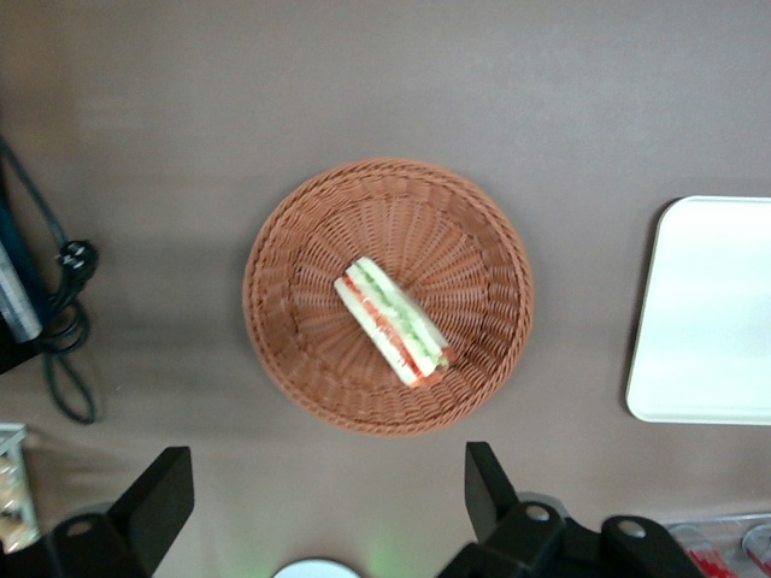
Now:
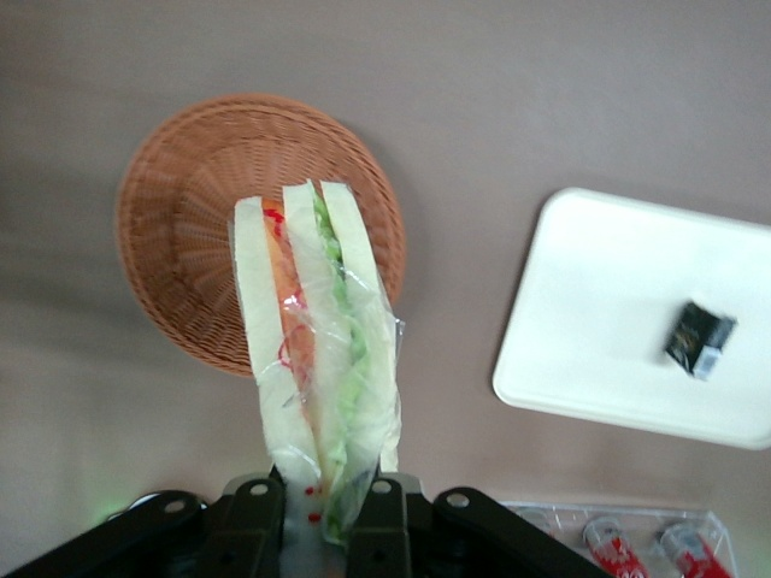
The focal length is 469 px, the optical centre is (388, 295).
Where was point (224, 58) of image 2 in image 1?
[324, 128]
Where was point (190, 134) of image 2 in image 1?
[306, 207]
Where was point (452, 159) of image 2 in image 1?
[559, 187]
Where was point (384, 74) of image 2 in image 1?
[482, 116]
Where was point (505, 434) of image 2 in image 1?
[643, 451]
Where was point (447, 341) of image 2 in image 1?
[573, 366]
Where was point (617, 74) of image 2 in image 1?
[719, 73]
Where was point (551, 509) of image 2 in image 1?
[701, 524]
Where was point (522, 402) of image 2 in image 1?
[658, 417]
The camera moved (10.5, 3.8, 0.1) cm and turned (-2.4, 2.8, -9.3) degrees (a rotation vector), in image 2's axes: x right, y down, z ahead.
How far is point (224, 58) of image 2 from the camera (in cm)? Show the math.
Match in image 1: (324, 128)
Lens distortion: small
With the camera's turn undone = (324, 128) rotated by (2.4, -2.8, 9.3) degrees = (330, 94)
Parallax in x = 330 - 224 = 106 px
Pixels from centre = 330 - 388 = -58 px
Depth = (focal length * move right - pixels from centre * move ahead) / parallax = (469 * 10.5 - (-58) * 0.1) / 106 = (4924.5 - (-5.8)) / 106 = 4930.3 / 106 = 46.5 cm
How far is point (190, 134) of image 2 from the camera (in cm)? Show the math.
Match in image 1: (306, 207)
Lens distortion: small
With the camera's turn undone = (306, 207) rotated by (2.4, -2.8, 9.3) degrees = (299, 171)
Parallax in x = 299 - 190 = 109 px
Pixels from centre = 299 - 388 = -89 px
Depth = (focal length * move right - pixels from centre * move ahead) / parallax = (469 * 10.5 - (-89) * 0.1) / 109 = (4924.5 - (-8.9)) / 109 = 4933.4 / 109 = 45.3 cm
